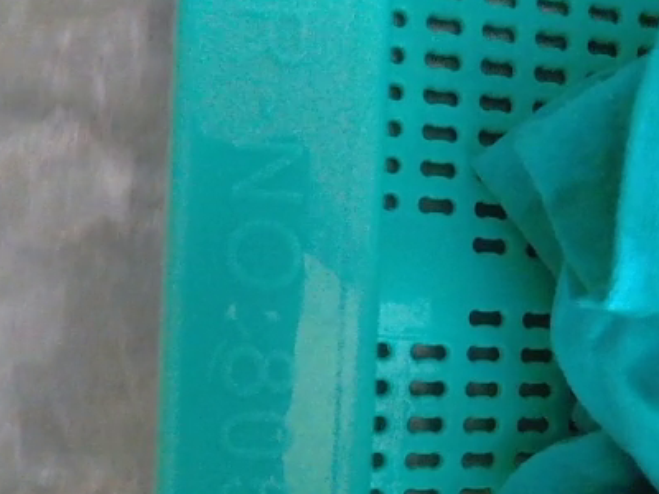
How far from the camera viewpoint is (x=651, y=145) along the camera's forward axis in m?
0.10

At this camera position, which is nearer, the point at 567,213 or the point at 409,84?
the point at 567,213

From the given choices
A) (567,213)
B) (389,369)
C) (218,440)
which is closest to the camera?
(218,440)

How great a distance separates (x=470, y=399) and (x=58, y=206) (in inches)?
4.09

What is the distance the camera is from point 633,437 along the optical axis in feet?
0.43

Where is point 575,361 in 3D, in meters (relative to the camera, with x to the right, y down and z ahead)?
(0.048, 0.023, 0.134)

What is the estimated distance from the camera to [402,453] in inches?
5.77

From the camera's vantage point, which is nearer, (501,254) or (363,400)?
(363,400)

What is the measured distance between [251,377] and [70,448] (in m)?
0.11

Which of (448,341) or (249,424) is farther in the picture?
(448,341)

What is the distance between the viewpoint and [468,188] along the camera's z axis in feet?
0.51

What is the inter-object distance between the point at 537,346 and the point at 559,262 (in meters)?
0.02

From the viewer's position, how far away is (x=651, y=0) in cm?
17.0

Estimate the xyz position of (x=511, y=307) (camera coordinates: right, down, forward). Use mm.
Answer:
(42, 14, 156)

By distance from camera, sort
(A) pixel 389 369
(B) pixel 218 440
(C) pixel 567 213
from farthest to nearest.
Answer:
1. (A) pixel 389 369
2. (C) pixel 567 213
3. (B) pixel 218 440

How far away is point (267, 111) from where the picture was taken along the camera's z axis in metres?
0.05

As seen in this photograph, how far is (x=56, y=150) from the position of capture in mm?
141

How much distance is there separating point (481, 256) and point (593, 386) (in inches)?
1.47

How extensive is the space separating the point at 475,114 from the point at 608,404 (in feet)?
0.23

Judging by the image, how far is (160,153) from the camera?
149 millimetres

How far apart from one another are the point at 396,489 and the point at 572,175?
0.08 meters

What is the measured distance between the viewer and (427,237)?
0.15 metres

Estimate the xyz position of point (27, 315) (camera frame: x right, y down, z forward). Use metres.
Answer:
(-0.068, 0.015, 0.138)
